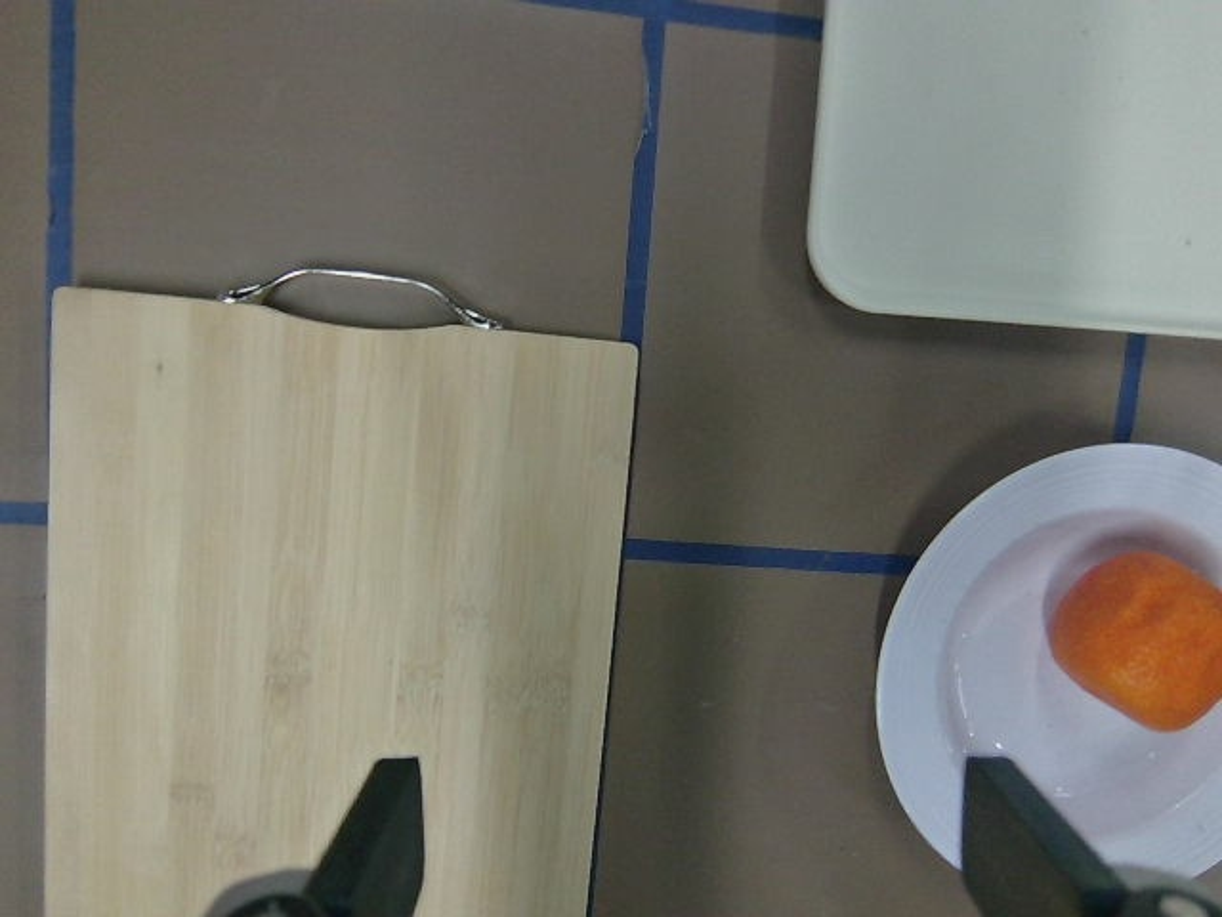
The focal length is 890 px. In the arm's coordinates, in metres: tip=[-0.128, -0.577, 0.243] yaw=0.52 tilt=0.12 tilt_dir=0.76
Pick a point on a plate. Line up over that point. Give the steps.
Plate: at (974, 682)
Spot straight below the gripper: (588, 547)
Gap right in the picture ~ 0.184 m
Gap up in the picture ~ -0.074 m
Picture right, in the arm's axes = (cos(yaw), sin(yaw)) = (cos(0.52), sin(0.52)) = (0.868, 0.497)
Picture up, in the arm's axes = (-sin(yaw), cos(yaw)) = (-0.497, 0.868)
Move = gap right * picture right + gap up * picture up = 0.184 * (0.868, 0.497) + (-0.074) * (-0.497, 0.868) = (0.196, 0.027) m
New position = tip + move = (-0.128, -0.577) + (0.196, 0.027) = (0.068, -0.550) m
Distance to move = sqrt(0.196**2 + 0.027**2) = 0.198 m
Already lined up (within 0.02 m)? 0.198 >= 0.02, so no
